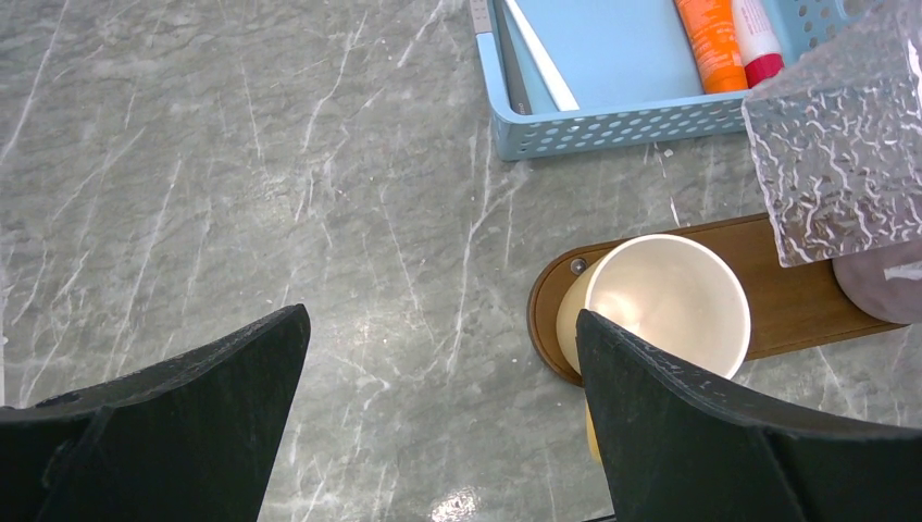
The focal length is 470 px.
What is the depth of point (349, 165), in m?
0.36
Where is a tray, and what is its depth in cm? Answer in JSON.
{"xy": [801, 309], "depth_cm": 33.2}
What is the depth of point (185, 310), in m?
0.34
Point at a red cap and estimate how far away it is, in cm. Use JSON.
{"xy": [770, 60], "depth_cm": 36.0}
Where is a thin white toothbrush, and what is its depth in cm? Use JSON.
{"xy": [561, 95], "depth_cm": 37.0}
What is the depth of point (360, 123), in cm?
37.1
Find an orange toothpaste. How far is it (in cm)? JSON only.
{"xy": [721, 76], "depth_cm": 36.1}
